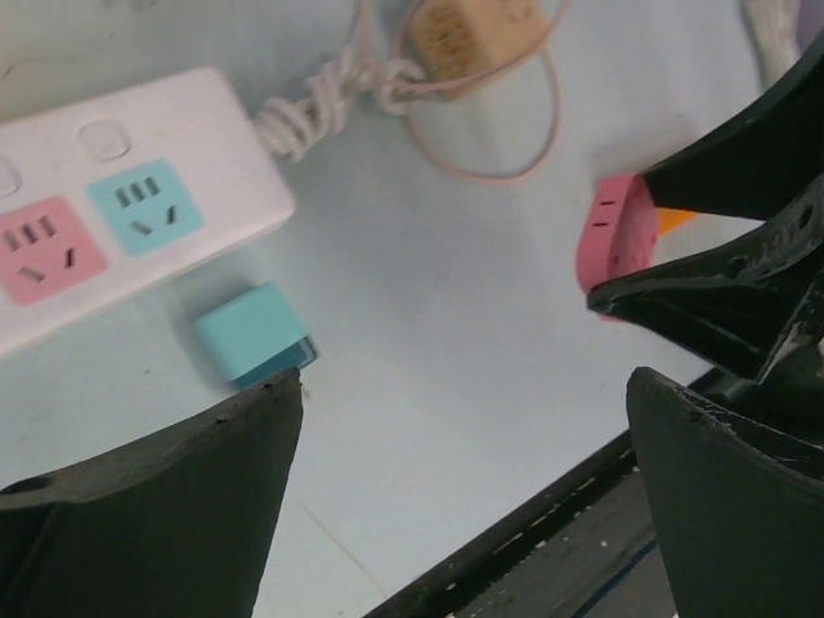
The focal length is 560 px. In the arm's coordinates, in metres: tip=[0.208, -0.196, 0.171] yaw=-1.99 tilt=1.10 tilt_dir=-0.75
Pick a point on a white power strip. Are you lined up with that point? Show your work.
White power strip: at (84, 198)
Where the gripper would land, going straight down: (294, 384)
Gap right in the picture ~ -0.096 m
Gap up in the picture ~ 0.073 m
Picture right, in the arm's axes = (cos(yaw), sin(yaw)) = (cos(-1.99), sin(-1.99)) = (-0.407, -0.913)
Picture up, in the arm's axes = (-sin(yaw), cos(yaw)) = (0.913, -0.407)
Move = gap right * picture right + gap up * picture up = -0.096 * (-0.407, -0.913) + 0.073 * (0.913, -0.407) = (0.106, 0.058) m
New position = tip + move = (0.208, -0.196) + (0.106, 0.058) = (0.314, -0.138) m
Length of the move = sqrt(0.106**2 + 0.058**2) = 0.121 m
Lined up (within 0.02 m)? 0.121 >= 0.02, so no
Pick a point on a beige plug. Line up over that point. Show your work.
Beige plug: at (470, 35)
Where the gripper would land, going straight down: (294, 384)
Gap right in the picture ~ 0.077 m
Gap up in the picture ~ 0.195 m
Picture right, in the arm's axes = (cos(yaw), sin(yaw)) = (cos(-1.99), sin(-1.99)) = (-0.407, -0.913)
Picture up, in the arm's axes = (-sin(yaw), cos(yaw)) = (0.913, -0.407)
Move = gap right * picture right + gap up * picture up = 0.077 * (-0.407, -0.913) + 0.195 * (0.913, -0.407) = (0.147, -0.150) m
New position = tip + move = (0.208, -0.196) + (0.147, -0.150) = (0.355, -0.346) m
Length of the move = sqrt(0.147**2 + (-0.150)**2) = 0.210 m
Lined up before the move (within 0.02 m)? 0.210 >= 0.02, so no
